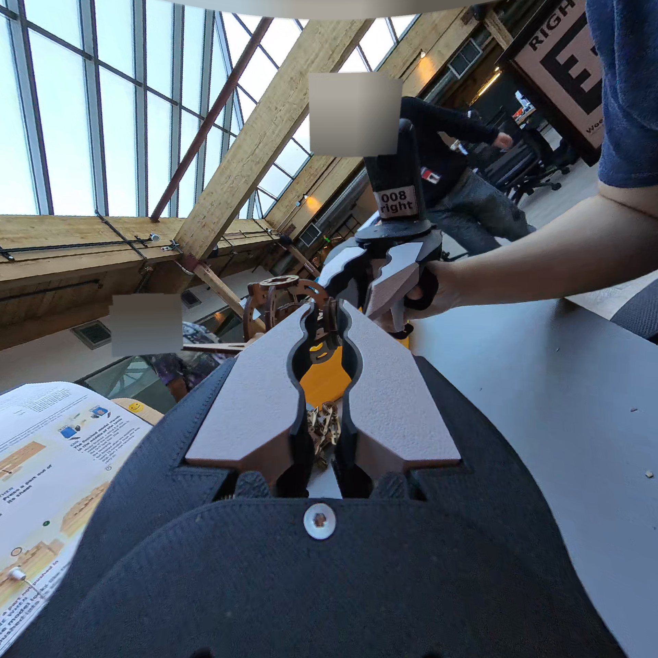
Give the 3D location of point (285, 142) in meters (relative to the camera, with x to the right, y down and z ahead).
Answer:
(-0.644, -2.755, 4.068)

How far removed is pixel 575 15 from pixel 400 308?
29.88 inches

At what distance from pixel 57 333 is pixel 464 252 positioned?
5705mm

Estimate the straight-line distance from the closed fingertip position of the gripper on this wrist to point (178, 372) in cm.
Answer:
181.2

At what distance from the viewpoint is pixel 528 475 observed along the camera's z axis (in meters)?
0.061

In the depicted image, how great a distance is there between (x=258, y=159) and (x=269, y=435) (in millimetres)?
4932

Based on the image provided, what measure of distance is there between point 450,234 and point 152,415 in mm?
1851

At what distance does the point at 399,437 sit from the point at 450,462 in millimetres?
12

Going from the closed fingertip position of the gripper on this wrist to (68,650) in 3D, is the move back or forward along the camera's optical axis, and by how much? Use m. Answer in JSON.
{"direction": "back", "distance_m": 0.115}

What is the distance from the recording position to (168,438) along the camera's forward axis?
2.72 inches

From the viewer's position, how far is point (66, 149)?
11.926 feet

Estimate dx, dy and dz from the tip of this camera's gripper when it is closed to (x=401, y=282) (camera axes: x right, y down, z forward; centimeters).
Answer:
(5.0, -1.7, 3.5)

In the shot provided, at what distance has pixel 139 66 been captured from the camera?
4104mm

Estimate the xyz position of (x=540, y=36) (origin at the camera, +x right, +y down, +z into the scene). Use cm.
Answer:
(41.6, -57.5, 54.2)

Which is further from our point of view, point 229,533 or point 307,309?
point 307,309

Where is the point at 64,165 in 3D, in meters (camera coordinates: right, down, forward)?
(-3.504, -2.167, 3.663)

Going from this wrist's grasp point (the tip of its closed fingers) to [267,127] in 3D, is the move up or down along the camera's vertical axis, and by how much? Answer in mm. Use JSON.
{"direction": "up", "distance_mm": 2882}

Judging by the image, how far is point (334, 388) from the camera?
61.2 cm

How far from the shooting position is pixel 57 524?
0.366 meters

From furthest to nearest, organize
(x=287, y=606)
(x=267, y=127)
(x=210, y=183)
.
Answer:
(x=210, y=183)
(x=267, y=127)
(x=287, y=606)

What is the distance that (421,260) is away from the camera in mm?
199

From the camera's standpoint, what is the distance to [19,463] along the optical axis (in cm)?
40.0

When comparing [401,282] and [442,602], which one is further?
[401,282]

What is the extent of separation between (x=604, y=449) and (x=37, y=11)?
5.598m

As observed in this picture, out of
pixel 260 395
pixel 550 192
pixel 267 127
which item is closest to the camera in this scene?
pixel 260 395

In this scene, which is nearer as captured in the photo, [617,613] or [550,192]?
[617,613]

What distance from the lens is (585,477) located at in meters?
0.178
